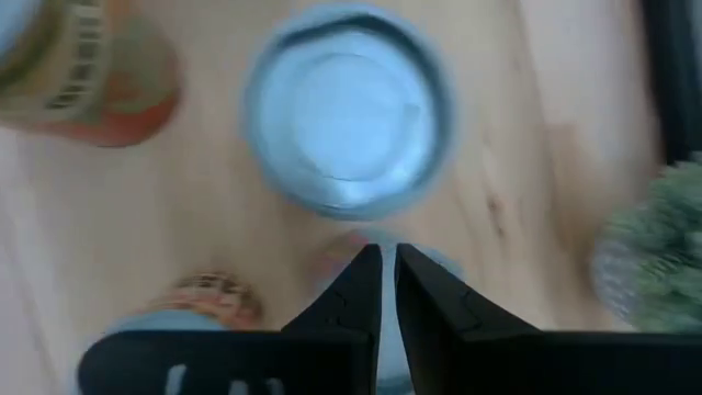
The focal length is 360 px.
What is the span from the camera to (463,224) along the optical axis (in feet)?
0.806

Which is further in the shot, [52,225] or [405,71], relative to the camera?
[52,225]

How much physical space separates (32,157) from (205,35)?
0.126m

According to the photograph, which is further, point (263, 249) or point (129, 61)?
point (263, 249)

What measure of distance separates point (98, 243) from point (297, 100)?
0.184 meters

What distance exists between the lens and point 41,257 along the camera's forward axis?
0.681ft

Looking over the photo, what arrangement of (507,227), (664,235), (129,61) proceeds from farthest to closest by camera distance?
(507,227)
(664,235)
(129,61)

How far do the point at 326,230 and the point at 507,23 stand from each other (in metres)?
0.194

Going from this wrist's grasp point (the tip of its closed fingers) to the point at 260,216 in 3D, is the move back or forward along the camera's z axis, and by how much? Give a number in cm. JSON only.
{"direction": "forward", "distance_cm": 10.7}

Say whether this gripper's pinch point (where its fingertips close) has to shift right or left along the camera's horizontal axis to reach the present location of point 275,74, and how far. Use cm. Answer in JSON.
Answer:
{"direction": "left", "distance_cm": 3.5}

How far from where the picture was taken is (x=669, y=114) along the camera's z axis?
0.854ft

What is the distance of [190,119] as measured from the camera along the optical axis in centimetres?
20.7

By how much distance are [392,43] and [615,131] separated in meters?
0.240

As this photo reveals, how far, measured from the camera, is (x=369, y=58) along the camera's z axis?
0.109 m

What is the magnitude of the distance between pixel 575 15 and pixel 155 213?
1.044ft

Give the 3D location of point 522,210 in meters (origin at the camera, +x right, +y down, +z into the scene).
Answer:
(0.119, 0.009, 0.252)

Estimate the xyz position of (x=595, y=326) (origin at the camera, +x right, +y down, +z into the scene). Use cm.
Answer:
(18.0, 9.8, 26.4)

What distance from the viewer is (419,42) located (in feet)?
0.346

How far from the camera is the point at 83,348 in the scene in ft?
0.696

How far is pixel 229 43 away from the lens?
20.8 cm

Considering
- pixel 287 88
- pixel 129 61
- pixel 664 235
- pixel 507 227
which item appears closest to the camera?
pixel 287 88

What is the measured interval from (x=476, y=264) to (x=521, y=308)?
49 millimetres

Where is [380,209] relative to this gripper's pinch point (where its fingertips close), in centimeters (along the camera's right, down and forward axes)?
(-0.4, -1.5, -0.2)

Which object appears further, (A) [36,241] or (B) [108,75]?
(A) [36,241]

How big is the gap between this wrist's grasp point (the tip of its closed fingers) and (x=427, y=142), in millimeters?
38

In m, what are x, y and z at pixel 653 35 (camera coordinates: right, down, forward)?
(0.220, -0.121, 0.258)

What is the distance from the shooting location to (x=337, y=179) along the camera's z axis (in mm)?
109
